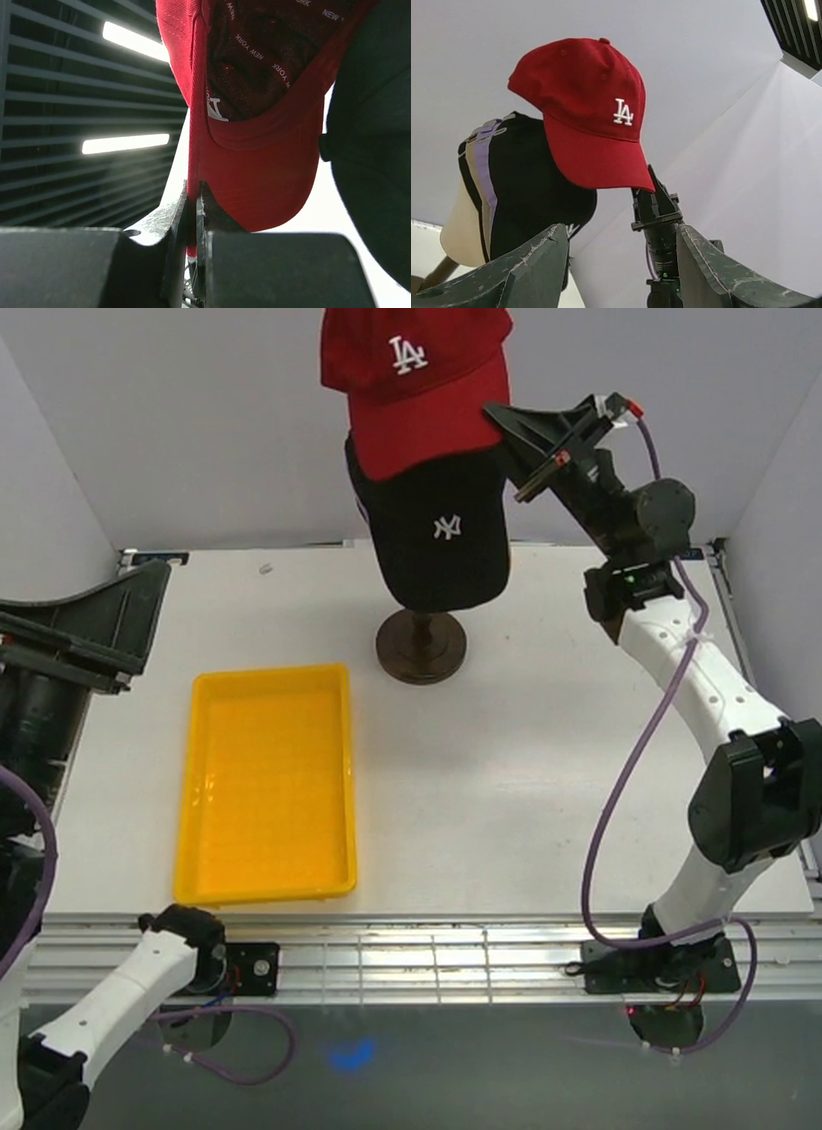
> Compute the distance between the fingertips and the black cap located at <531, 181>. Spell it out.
thirty-four centimetres
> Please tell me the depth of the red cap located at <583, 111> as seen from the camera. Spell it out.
forty-two centimetres
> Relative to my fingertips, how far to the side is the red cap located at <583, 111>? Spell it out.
six centimetres to the left
